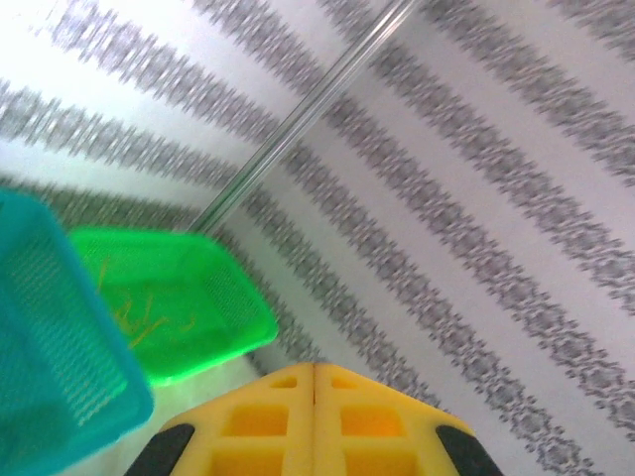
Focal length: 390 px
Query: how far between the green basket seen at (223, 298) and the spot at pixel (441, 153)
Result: Estimated: 52.1cm.
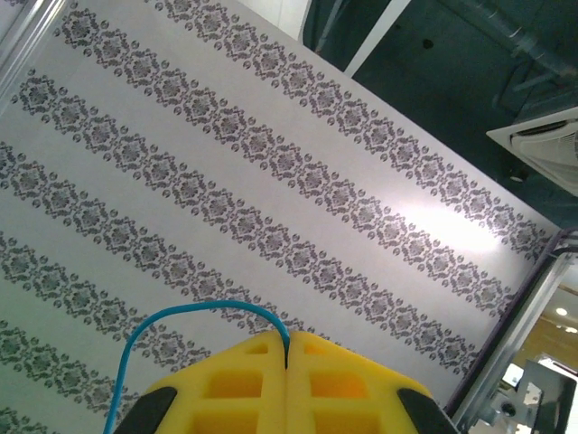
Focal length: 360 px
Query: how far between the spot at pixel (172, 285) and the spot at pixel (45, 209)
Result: Estimated: 25.4cm.
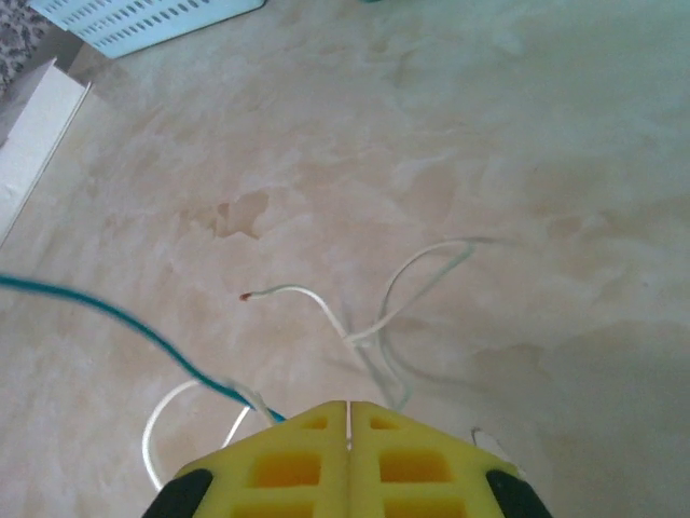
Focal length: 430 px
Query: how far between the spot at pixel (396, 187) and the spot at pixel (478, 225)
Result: Estimated: 4.0cm.
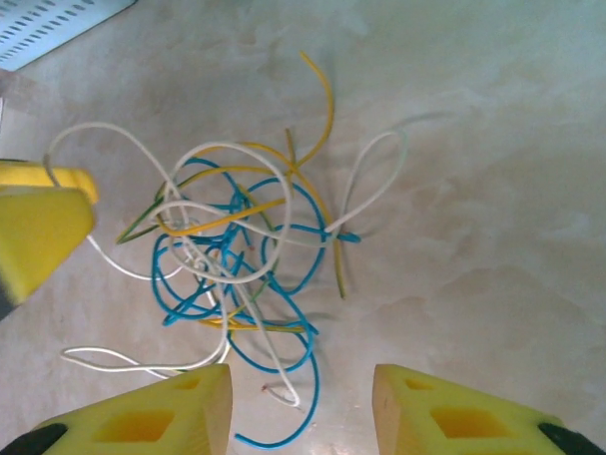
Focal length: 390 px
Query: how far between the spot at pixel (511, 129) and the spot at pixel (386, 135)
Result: Estimated: 4.5cm.
